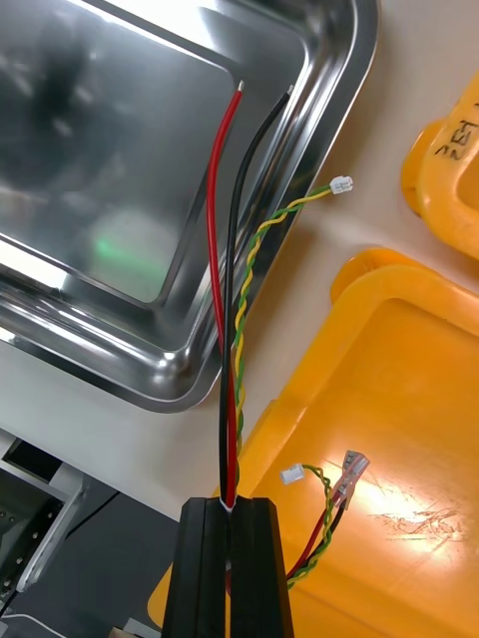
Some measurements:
> depth of point 183,323
10.3 inches.
> Which of point 141,550 and point 347,442 is the camera farther from?
Point 141,550.
> Estimate the camera's range to point 453,352.
9.3 inches.
> the depth at point 344,302?
6.7 inches.
> What's the distance to point 238,103 from the camera position?
8.1 inches.
> At what distance from the camera does point 443,289 appear?
6.3 inches.
> Distance, point 141,550 to point 344,302?
47.5 inches.
> Tell me how far it is between point 183,323 and point 238,103.
5.3 inches.
